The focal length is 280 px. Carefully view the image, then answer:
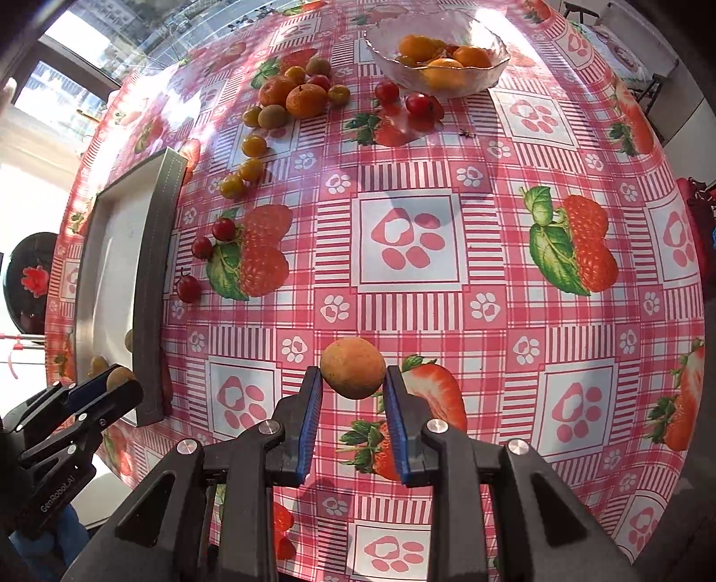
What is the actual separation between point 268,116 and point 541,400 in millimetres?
318

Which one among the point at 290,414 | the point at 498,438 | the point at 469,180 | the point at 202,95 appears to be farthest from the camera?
the point at 202,95

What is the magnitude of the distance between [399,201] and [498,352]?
12.3 centimetres

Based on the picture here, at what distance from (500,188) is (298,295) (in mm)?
167

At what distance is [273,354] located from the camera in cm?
19.4

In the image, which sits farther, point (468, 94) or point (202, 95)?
point (202, 95)

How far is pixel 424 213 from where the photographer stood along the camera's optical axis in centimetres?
17.8

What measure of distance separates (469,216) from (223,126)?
0.280 meters

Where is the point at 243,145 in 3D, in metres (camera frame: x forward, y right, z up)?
(0.205, -0.097, 0.145)

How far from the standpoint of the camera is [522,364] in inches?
5.93

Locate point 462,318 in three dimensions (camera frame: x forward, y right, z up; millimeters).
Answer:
(164, 71, -8)

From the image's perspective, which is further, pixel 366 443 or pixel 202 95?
pixel 202 95

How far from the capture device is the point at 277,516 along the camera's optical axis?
179mm

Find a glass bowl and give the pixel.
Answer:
(435,49)

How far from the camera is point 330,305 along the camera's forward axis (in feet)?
0.610

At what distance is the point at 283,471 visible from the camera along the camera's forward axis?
2.41 inches

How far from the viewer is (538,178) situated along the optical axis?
15.8 centimetres

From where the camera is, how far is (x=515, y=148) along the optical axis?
16.4cm
